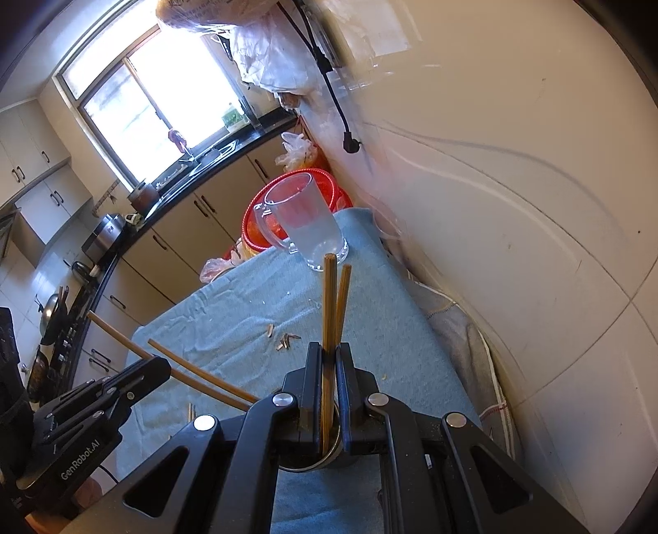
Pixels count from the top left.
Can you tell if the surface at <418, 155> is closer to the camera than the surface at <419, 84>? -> no
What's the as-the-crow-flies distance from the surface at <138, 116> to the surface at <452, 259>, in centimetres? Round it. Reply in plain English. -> Straight-line distance, the surface at <138, 116> to the surface at <452, 259>: 223 cm.
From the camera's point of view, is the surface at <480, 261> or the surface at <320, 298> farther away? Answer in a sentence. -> Between the surface at <480, 261> and the surface at <320, 298>, the one that lies farther from the camera is the surface at <320, 298>.
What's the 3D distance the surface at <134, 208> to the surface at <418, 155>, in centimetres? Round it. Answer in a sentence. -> The real-world distance between the surface at <134, 208> and the surface at <418, 155> is approximately 213 cm.
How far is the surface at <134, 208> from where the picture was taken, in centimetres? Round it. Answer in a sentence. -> Looking through the camera, the surface at <134, 208> is about 156 cm away.
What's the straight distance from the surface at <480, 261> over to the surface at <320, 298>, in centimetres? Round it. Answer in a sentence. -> Measured in 3D, the distance from the surface at <480, 261> to the surface at <320, 298> is 25 cm.
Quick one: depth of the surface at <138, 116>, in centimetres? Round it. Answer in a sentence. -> The range from the camera to the surface at <138, 116> is 121 cm.
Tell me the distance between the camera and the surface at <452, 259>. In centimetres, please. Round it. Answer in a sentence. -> The camera is separated from the surface at <452, 259> by 39 cm.
